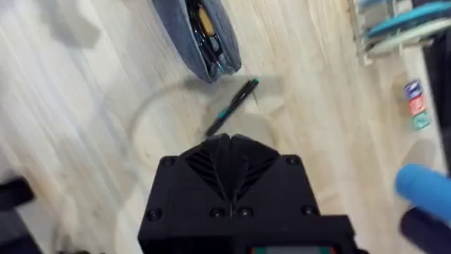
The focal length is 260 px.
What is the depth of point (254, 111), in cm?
45.3
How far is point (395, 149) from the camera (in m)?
0.500
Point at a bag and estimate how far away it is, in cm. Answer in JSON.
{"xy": [201, 32], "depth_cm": 39.2}
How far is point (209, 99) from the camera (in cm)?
44.1
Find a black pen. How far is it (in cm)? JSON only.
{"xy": [232, 109], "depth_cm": 44.1}
